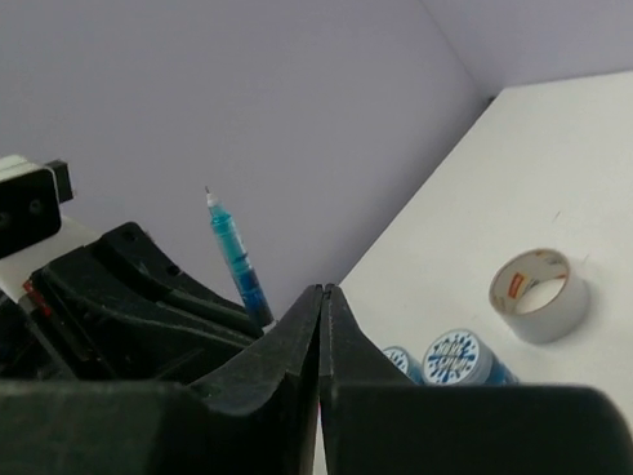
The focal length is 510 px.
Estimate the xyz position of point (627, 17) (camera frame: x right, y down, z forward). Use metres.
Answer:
(0.394, -0.279, 0.613)

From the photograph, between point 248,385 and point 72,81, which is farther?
point 72,81

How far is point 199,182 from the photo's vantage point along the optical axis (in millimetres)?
761

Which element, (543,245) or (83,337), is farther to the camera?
(543,245)

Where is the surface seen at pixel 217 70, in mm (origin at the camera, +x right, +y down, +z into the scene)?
(-145, -246, 748)

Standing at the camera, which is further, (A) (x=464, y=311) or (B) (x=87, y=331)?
(A) (x=464, y=311)

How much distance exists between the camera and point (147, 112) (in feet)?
2.360

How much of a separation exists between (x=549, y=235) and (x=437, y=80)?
439mm

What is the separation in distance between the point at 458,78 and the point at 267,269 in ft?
1.625

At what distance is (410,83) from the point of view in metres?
0.882

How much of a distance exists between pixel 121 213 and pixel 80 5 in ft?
0.906

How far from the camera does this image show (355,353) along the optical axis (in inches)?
3.66

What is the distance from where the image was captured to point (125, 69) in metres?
0.700

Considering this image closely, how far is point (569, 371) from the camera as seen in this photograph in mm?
441

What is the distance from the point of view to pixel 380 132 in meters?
0.872

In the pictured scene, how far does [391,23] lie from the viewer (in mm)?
851

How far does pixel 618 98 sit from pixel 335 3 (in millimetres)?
447

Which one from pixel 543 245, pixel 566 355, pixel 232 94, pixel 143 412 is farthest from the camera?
pixel 232 94

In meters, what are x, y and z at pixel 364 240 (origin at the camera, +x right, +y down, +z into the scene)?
(0.084, 0.005, 0.887)

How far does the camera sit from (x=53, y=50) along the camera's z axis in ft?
2.176

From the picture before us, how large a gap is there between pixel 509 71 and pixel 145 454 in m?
0.934

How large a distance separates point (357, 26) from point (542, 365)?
0.610 meters

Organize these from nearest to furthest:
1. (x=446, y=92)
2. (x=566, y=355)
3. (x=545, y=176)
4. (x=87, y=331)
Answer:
(x=87, y=331) < (x=566, y=355) < (x=545, y=176) < (x=446, y=92)
